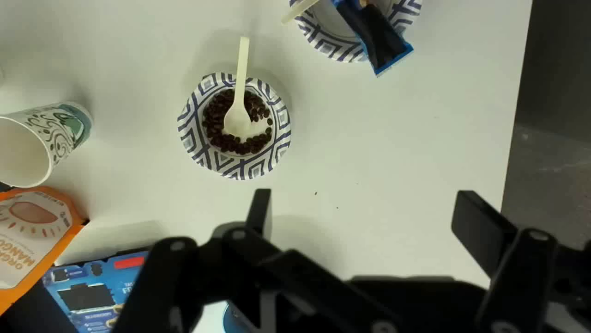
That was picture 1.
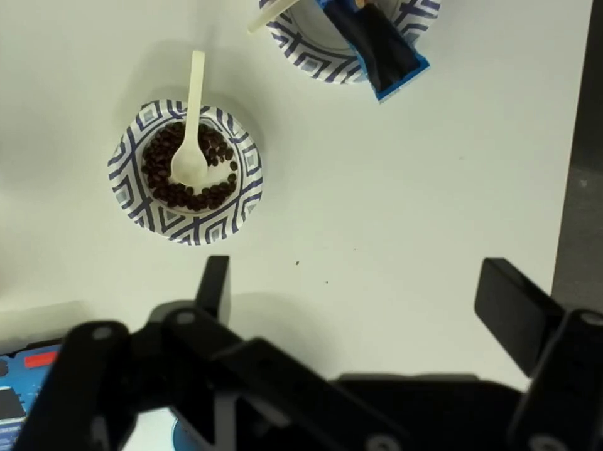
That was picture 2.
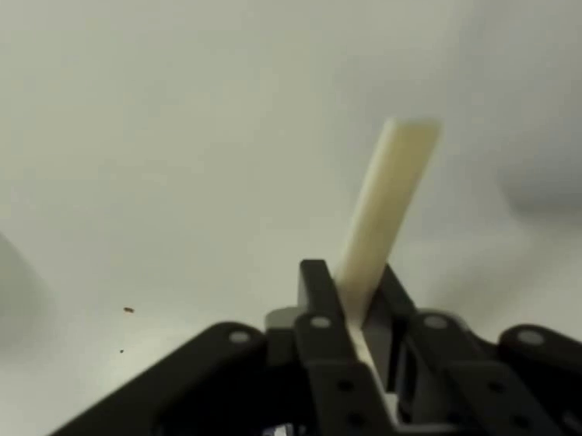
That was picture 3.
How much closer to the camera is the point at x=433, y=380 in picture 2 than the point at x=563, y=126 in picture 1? 1.026 meters.
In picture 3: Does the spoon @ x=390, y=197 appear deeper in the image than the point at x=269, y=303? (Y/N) N.
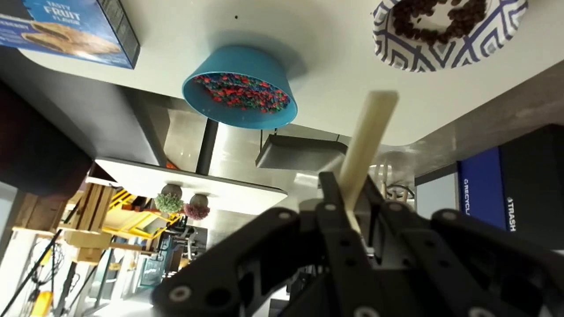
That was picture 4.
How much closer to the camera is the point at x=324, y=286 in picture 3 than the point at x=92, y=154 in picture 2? 0.311 meters.
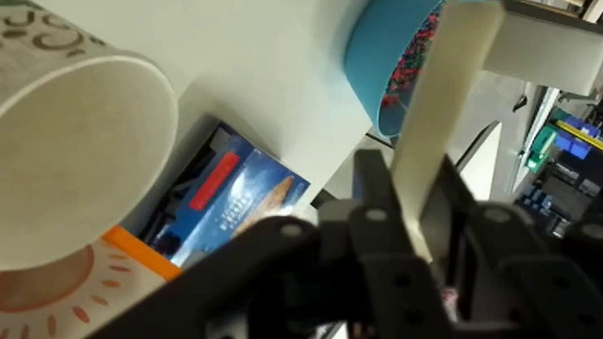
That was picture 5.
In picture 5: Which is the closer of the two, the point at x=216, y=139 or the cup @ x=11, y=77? The cup @ x=11, y=77.
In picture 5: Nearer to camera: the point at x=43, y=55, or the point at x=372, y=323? The point at x=372, y=323.
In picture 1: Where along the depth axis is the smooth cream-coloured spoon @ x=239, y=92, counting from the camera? 0.430 meters.
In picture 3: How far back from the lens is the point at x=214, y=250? 0.226 meters.
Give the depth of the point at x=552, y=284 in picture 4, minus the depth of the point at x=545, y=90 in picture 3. -0.064 meters.
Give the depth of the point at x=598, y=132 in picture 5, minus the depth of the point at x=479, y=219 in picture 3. 5.167 meters.
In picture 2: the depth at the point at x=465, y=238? 0.525 meters.
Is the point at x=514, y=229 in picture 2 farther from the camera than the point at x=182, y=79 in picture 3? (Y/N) Y.
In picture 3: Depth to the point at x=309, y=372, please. 0.102 meters.
